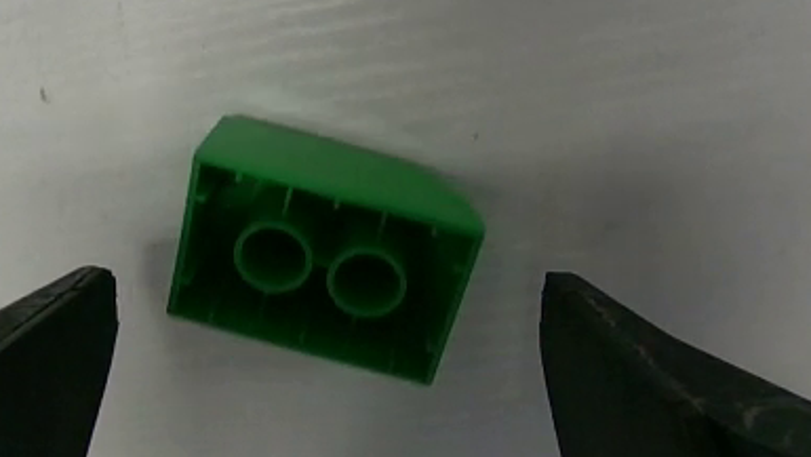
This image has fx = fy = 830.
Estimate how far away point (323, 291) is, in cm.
14.7
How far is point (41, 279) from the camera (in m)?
0.17
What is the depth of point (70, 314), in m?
0.13
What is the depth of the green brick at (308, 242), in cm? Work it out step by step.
True span ≈ 4.7 cm
Edges: (186, 209), (464, 286)
Span in pixels = √((464 − 186)² + (286 − 209)²) = 288 px
Depth = focal length × true span ÷ span in pixels = 830 × 4.7 ÷ 288 = 13.5 cm
